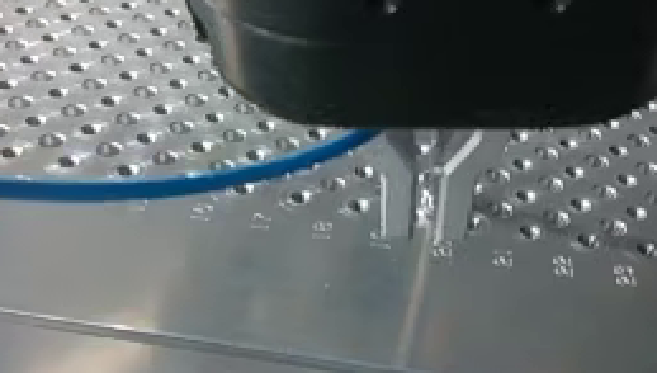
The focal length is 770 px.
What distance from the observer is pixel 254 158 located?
0.933ft

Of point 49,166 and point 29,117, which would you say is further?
point 29,117

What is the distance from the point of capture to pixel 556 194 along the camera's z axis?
27.9 centimetres

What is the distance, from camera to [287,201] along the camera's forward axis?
0.861 ft

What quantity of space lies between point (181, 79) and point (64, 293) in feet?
0.402

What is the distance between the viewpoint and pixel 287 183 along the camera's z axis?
27.0cm

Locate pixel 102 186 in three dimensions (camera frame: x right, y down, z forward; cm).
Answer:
(-7.3, 0.0, 25.5)

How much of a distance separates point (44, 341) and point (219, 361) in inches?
1.81

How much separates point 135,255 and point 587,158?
17.6 centimetres

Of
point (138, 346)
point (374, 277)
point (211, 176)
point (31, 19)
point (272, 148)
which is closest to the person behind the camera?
point (138, 346)

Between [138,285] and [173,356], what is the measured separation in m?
0.029

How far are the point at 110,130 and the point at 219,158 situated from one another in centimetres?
4.2

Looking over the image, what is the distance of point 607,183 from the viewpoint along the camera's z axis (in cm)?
28.7

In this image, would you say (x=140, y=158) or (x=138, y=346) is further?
(x=140, y=158)

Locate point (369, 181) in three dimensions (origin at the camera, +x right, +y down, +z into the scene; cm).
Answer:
(1.5, -0.2, 27.5)

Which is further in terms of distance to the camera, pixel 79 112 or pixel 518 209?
pixel 79 112

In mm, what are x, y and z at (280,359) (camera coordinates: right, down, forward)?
(-13, 47, 209)

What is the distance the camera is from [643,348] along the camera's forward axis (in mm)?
224

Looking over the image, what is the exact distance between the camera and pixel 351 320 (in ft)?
0.730

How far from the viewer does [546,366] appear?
215mm

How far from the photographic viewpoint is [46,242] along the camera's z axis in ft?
0.778

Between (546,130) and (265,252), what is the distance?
137mm

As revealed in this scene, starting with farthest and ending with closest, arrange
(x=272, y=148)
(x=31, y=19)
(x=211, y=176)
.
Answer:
(x=31, y=19)
(x=272, y=148)
(x=211, y=176)
